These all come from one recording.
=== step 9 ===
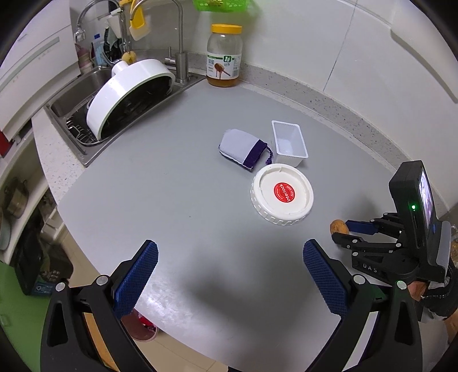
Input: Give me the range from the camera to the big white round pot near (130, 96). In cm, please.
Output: 33.3 cm.
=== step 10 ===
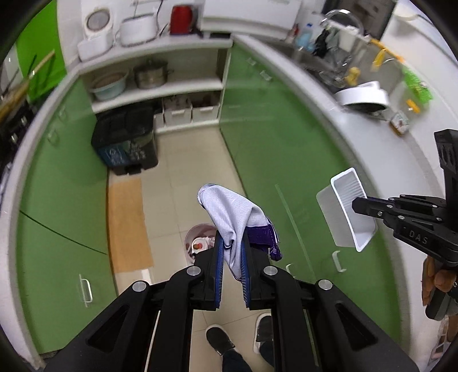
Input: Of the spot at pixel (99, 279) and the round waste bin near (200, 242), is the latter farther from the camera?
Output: Yes.
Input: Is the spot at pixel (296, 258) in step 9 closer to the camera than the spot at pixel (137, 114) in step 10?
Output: Yes.
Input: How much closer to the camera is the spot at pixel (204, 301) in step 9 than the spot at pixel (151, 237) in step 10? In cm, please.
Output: 77.4 cm.
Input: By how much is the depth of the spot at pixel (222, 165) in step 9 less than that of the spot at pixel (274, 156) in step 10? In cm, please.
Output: 42.1 cm.
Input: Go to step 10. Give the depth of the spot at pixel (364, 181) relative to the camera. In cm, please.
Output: 30.8 cm.
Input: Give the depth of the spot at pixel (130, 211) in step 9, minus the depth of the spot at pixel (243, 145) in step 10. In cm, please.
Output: -77.4 cm.
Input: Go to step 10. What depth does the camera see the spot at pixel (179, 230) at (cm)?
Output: 100.2 cm.
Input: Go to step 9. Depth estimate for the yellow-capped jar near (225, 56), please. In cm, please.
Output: 31.6 cm.
